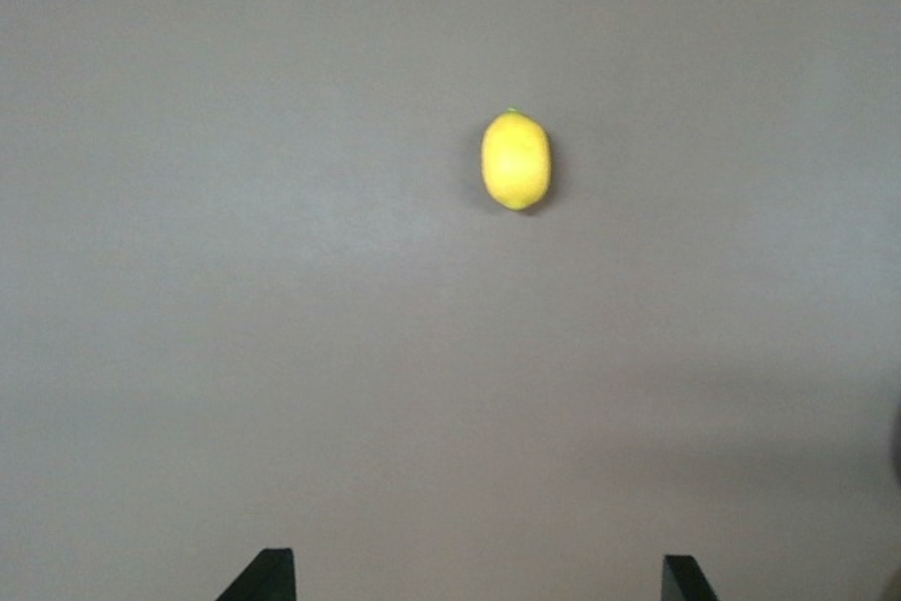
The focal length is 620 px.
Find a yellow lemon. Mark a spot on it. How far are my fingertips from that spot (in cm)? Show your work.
Where the fingertips would meet: pixel (479, 584), depth ≈ 16.4 cm
Yellow lemon: pixel (517, 161), depth ≈ 55.2 cm
Ahead = object depth - fingertip depth = 55.2 - 16.4 = 38.8 cm
Right of the fingertips ≈ 0.9 cm
Down from the fingertips ≈ -22.9 cm
Total distance = √(ahead² + right² + down²) = √(38.8² + 0.9² + (-22.9)²) = 45.1 cm
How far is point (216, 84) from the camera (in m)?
0.606
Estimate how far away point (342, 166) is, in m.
0.611
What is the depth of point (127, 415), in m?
0.649
